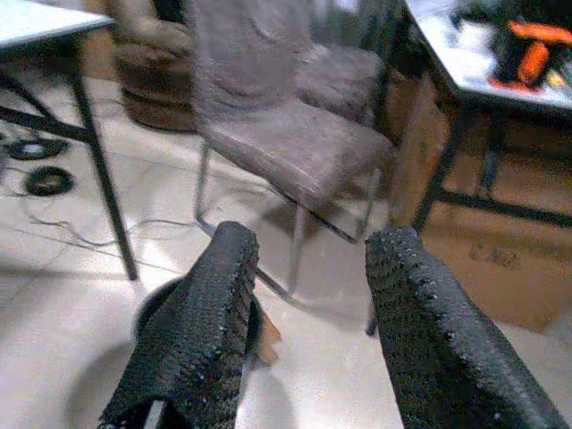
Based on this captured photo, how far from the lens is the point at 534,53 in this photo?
1.642 ft

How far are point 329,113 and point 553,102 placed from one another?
0.615 m

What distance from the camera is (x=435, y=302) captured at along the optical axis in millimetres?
67

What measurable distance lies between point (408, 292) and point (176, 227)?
3.846 feet

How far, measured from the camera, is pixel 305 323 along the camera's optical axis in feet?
3.132

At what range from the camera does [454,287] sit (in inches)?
2.77

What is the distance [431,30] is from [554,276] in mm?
669

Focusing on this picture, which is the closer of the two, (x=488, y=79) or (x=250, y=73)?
(x=488, y=79)

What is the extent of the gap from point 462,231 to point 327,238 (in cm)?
45.1

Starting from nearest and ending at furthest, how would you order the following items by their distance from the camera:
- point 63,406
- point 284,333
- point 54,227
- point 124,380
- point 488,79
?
point 124,380
point 488,79
point 63,406
point 284,333
point 54,227

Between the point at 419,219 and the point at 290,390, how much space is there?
47.7 centimetres

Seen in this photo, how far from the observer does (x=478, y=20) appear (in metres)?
0.913

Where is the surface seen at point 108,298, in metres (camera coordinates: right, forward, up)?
(-0.470, 0.955, -0.237)

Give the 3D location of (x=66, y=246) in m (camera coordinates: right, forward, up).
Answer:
(-0.658, 1.080, -0.111)

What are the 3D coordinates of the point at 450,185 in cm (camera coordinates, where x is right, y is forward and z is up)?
(36.0, 79.7, 5.2)

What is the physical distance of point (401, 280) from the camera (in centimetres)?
7.9

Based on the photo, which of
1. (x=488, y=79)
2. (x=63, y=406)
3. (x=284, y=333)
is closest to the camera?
(x=488, y=79)

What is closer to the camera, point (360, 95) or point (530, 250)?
point (530, 250)

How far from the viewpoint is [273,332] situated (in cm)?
90.9

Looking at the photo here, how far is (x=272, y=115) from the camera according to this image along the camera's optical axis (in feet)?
3.330

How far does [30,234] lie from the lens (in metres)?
1.106

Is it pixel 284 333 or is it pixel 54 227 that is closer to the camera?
pixel 284 333

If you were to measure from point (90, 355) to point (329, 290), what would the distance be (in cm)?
62.2
